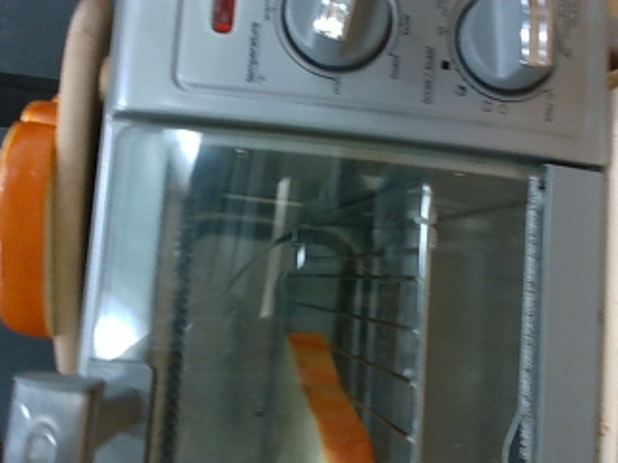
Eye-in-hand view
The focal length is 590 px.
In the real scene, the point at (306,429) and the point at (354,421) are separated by two centimetres, point to point.
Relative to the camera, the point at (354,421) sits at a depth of twenty-four centimetres.
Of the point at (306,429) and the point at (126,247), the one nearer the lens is the point at (126,247).
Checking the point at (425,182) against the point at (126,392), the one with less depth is the point at (126,392).
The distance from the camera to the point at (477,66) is twenty centimetres.
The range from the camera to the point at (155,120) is twenty centimetres.
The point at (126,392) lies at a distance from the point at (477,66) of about sixteen centimetres.
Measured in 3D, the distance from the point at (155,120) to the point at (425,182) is ten centimetres.
